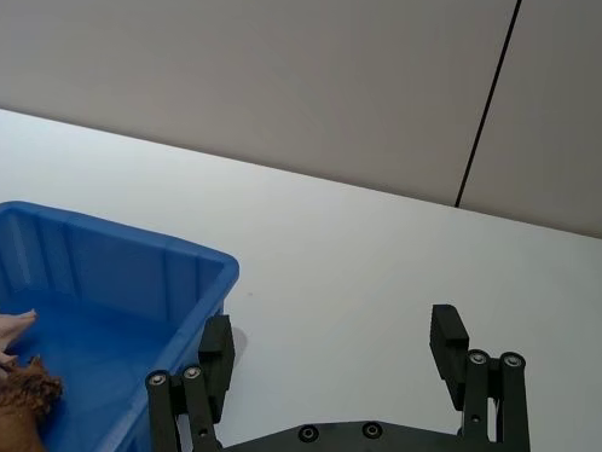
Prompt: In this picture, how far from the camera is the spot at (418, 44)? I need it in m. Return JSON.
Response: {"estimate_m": 0.463}

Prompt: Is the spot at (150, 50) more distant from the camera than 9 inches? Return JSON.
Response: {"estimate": true}

